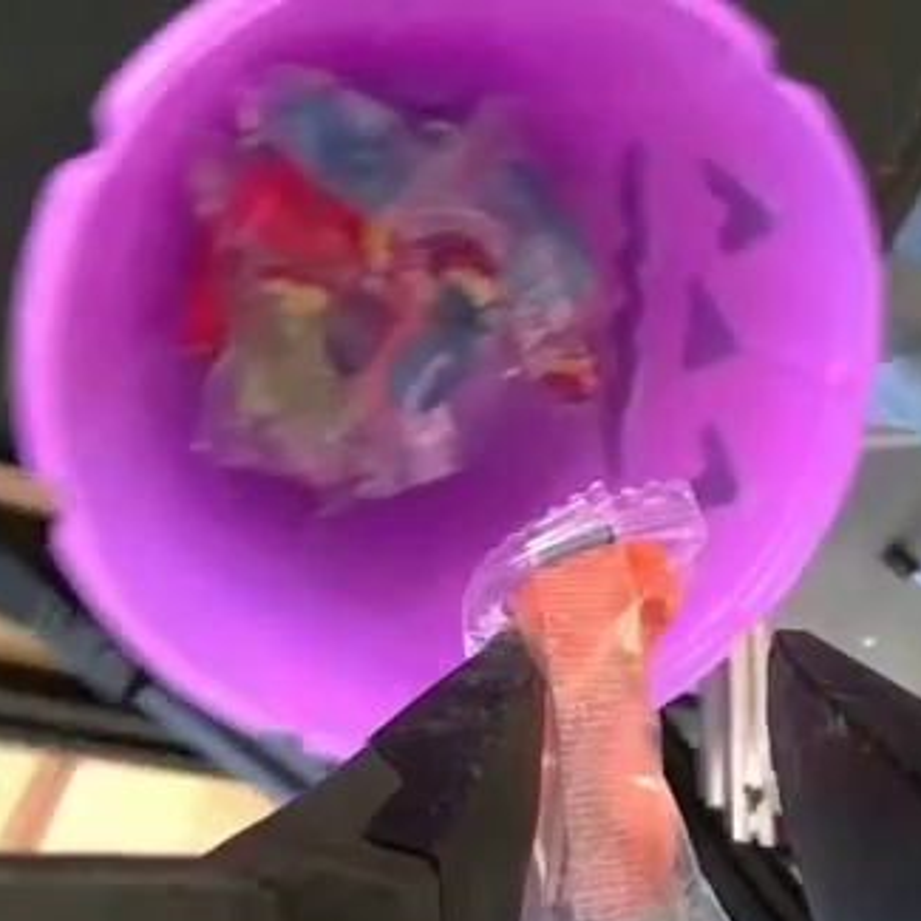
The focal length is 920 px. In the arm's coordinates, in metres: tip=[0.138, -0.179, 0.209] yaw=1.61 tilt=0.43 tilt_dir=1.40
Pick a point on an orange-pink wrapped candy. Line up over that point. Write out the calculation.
Orange-pink wrapped candy: pixel (605, 681)
Spot straight below the gripper: (350, 338)
Offset right in the image ≈ -0.008 m, after correcting for the viewing angle (in raw pixels, the point is right of the landing spot)
Offset up in the image ≈ 0.001 m
Image right, in the arm's axes = (cos(yaw), sin(yaw)) = (cos(1.61), sin(1.61)) = (-0.039, 0.999)
Image up, in the arm's axes = (-sin(yaw), cos(yaw)) = (-0.999, -0.039)
Move = offset right · image right + offset up · image up = -0.008 · (-0.039, 0.999) + 0.001 · (-0.999, -0.039) = (-0.001, -0.008) m
Goal = tip + move = (0.138, -0.179) + (-0.001, -0.008) = (0.137, -0.187) m
Length of the move = √((-0.001)² + (-0.008)²) = 0.008 m
Lined up before the move (within 0.02 m)? 0.008 < 0.02, so yes
